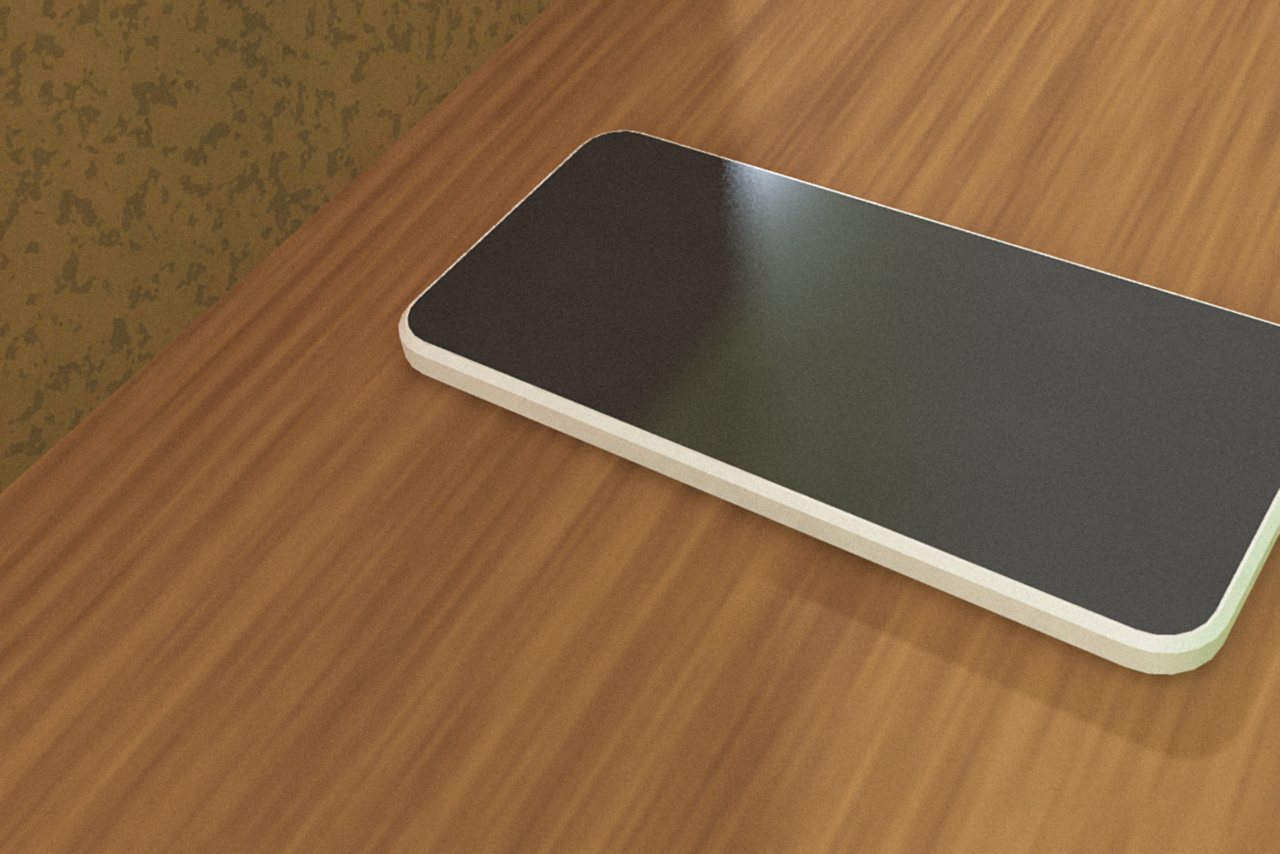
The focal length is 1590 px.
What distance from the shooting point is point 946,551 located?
0.239 m

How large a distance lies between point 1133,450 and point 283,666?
0.136 metres

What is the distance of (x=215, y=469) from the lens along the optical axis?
28.0cm

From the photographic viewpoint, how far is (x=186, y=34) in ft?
0.935

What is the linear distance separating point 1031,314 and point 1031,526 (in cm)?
4.8

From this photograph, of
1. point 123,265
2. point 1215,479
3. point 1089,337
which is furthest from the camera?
point 123,265

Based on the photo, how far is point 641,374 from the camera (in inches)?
10.75

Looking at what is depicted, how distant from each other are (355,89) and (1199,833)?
0.216 meters

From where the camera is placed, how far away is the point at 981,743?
0.224 metres

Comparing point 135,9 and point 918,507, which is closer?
point 918,507

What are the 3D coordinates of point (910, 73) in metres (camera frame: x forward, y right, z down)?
(0.342, 0.058, -0.076)

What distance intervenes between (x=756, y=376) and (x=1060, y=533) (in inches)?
2.30

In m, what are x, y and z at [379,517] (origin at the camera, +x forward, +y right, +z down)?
(0.268, -0.044, 0.015)

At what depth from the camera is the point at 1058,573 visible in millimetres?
233

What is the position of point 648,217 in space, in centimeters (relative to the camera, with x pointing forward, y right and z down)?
(30.3, 0.2, -4.0)

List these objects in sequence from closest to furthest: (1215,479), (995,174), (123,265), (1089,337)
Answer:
1. (1215,479)
2. (1089,337)
3. (123,265)
4. (995,174)

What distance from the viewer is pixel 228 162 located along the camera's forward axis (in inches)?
11.97

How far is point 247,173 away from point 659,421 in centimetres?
10.3

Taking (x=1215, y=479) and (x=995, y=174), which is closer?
(x=1215, y=479)

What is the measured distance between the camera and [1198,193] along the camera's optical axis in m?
0.303

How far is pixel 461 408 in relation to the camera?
284 mm

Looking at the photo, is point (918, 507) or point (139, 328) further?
point (139, 328)

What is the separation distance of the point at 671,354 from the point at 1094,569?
0.082 metres
